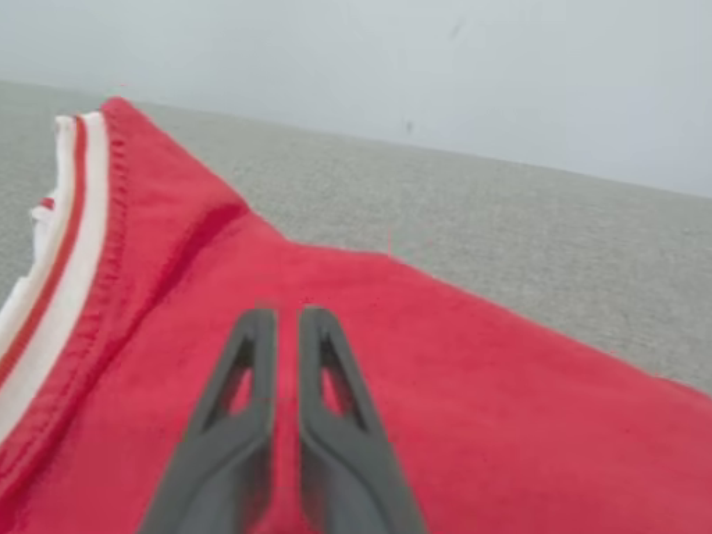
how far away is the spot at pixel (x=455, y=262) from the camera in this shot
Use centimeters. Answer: The camera is 25.4 centimeters from the spot at pixel (x=455, y=262).
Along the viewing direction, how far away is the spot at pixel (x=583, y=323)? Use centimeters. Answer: The depth is 23.4 centimeters.
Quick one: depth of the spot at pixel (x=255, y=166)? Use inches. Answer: The spot at pixel (x=255, y=166) sits about 11.7 inches away.
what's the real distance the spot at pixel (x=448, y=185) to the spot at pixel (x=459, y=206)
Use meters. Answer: Just about 0.016 meters.
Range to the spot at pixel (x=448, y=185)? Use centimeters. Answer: Maybe 29.5 centimeters.
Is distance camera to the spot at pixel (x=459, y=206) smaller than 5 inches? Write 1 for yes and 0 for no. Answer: 0
